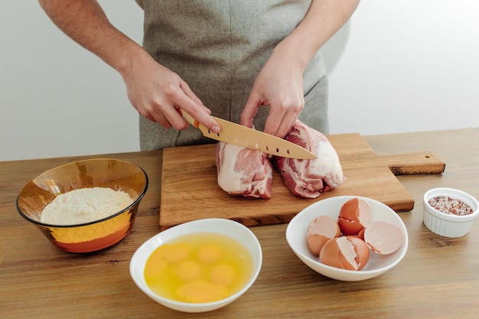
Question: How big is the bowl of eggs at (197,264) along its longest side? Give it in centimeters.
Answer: It's about 16.6 centimeters long.

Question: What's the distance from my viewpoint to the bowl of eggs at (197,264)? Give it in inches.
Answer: It's about 32.1 inches away.

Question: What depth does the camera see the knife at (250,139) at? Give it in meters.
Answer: It's about 0.962 meters away.

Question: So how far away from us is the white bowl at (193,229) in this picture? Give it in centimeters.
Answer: Maybe 86.3 centimeters.

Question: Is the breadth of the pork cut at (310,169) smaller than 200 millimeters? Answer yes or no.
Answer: Yes

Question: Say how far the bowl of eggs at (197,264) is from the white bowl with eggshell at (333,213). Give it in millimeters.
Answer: Somewhere around 206 millimeters.

